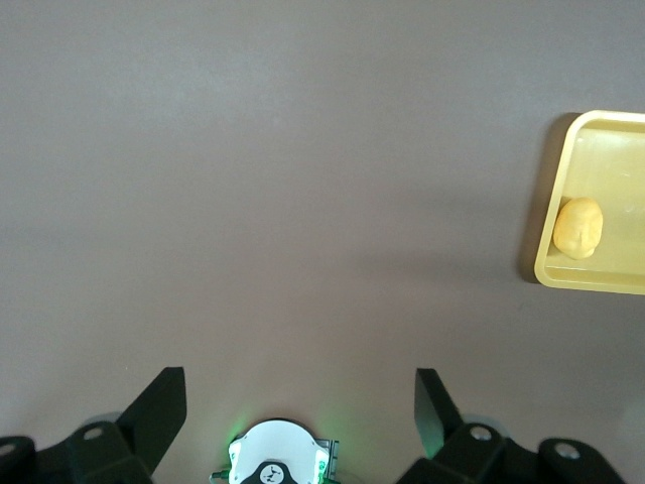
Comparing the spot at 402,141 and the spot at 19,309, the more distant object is the spot at 19,309.
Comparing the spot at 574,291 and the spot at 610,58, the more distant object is the spot at 574,291.
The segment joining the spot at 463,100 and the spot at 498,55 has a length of 73 millimetres.
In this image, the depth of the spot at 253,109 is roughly 573 millimetres.
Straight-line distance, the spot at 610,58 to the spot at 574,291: 345 millimetres.
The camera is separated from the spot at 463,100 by 556 millimetres.
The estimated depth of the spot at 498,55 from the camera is 539 millimetres.
